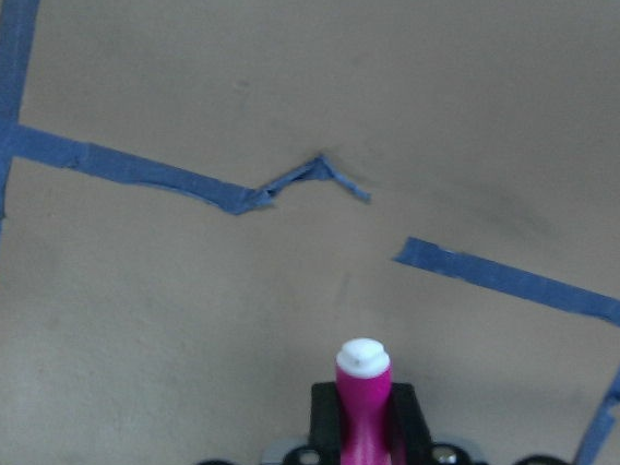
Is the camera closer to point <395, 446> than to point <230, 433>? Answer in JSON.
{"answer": true}

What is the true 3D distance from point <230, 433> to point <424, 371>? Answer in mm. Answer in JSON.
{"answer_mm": 77}

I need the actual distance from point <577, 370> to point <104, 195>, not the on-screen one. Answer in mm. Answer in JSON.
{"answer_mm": 185}

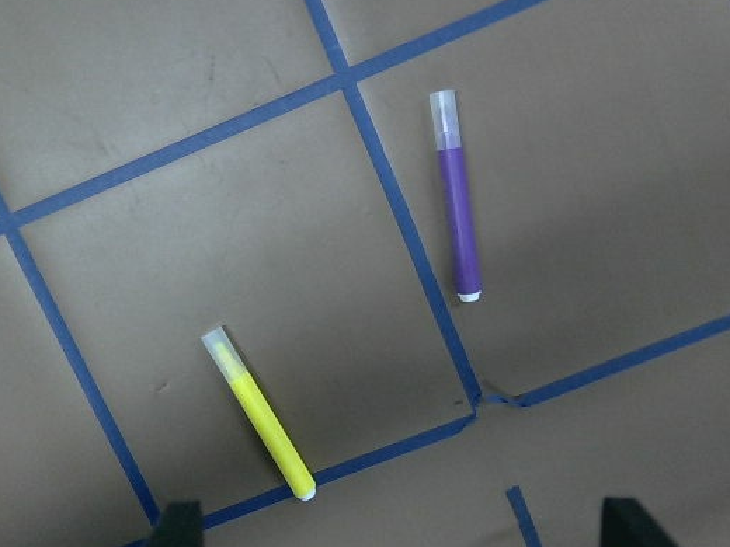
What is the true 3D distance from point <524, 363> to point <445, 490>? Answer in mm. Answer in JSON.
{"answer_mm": 104}

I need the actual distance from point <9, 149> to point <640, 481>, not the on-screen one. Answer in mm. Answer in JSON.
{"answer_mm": 477}

